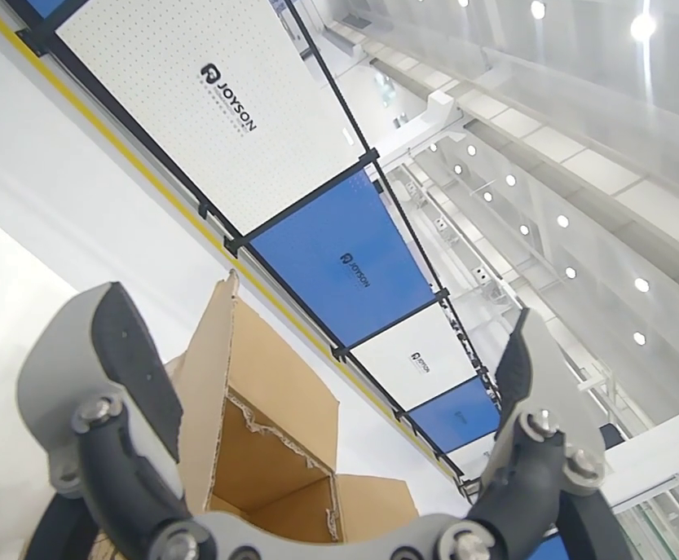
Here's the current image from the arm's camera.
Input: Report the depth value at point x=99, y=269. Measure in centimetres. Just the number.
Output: 145.3
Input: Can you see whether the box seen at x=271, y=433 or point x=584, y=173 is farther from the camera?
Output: point x=584, y=173
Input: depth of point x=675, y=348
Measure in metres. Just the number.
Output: 7.560
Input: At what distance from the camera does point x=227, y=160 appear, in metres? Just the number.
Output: 2.356
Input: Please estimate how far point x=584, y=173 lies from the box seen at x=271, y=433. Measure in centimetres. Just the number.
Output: 896.9
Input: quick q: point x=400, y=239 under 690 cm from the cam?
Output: yes
